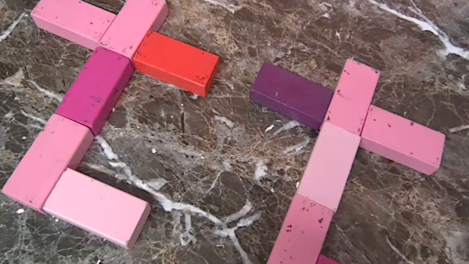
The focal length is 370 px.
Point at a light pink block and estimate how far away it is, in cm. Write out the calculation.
Position in the image: (403, 141)
Opposite edges: (363, 125), (441, 156)
Apparent size = sqrt((441 - 363)**2 + (156 - 125)**2) = 84 px
Physical size ~ 6.0 cm
Distance from the camera = focal length * physical size / apparent size = 370 * 6.0 / 84 = 26.4 cm
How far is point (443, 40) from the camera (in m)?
0.334
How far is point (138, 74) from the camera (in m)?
0.292
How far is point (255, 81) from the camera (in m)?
0.284
